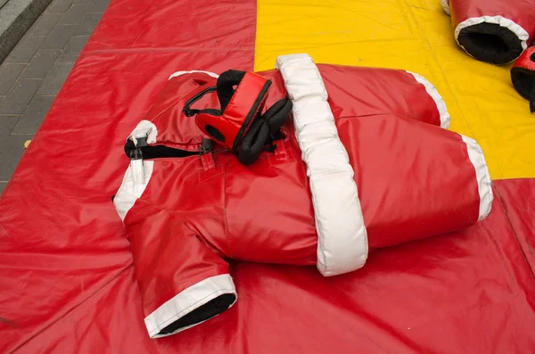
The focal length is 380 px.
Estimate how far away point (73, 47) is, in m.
2.36
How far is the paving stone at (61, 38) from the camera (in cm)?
246.3
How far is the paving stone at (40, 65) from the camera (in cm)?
229.1
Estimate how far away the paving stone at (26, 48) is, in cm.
241.3
